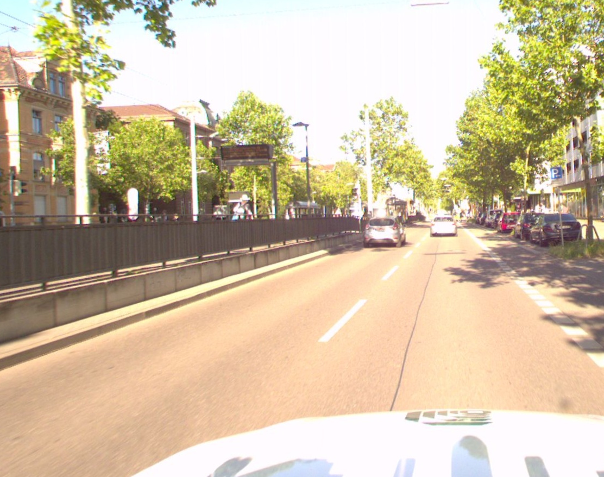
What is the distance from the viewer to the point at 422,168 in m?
45.6

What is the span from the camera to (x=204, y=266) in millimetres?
11847

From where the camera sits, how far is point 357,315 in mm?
7831

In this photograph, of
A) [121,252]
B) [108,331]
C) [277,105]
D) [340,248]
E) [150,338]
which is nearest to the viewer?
[150,338]

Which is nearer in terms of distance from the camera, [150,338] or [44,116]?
[150,338]

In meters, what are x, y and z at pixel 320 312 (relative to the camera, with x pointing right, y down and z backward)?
(0.36, 1.10, -8.20)

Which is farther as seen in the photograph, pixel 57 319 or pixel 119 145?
pixel 119 145

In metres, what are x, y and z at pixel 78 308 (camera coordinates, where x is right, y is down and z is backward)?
(-2.86, 0.92, -8.29)

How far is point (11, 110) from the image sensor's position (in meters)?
55.5

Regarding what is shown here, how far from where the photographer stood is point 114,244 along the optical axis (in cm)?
924

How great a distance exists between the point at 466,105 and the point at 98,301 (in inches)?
1394

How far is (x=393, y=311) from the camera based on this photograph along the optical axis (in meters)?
7.93

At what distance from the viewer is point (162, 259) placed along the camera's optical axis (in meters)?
10.7

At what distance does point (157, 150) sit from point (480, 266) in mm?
41241

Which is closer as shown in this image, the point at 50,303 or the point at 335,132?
the point at 50,303

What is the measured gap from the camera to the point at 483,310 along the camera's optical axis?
7.54 metres

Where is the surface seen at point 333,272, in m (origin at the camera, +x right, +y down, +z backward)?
(0.90, 0.84, -13.36)

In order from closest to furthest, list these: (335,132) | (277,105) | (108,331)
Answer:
1. (108,331)
2. (335,132)
3. (277,105)

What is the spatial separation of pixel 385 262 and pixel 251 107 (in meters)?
36.3

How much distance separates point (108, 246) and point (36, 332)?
7.30ft

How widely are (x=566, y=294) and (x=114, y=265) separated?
7445 mm

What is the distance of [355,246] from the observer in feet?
79.9

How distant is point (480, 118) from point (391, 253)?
17.8 m
